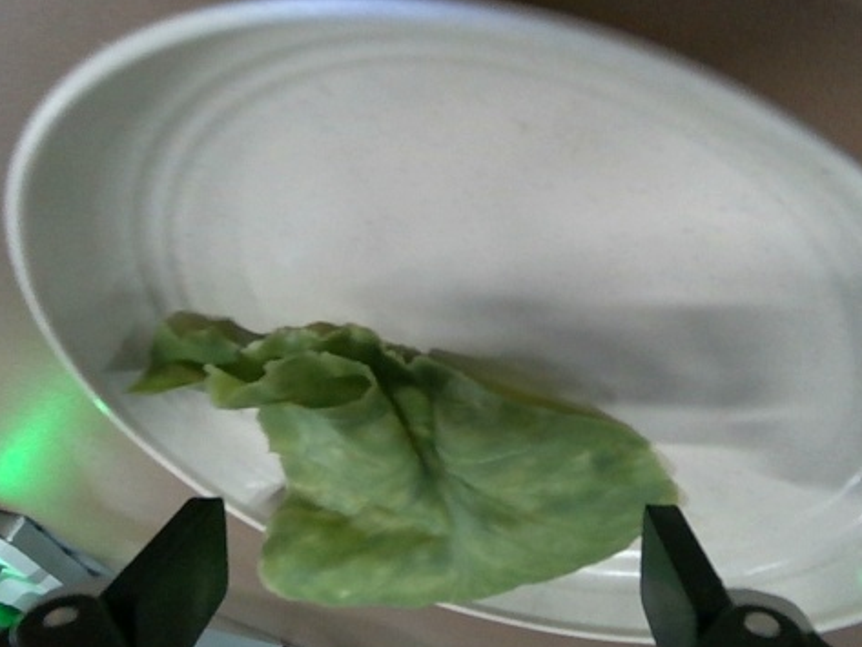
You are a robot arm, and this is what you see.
- Which one is closer to the fingertips here, the crinkled green lettuce or the beige plate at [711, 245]? Tell me briefly.
- Nearer: the crinkled green lettuce
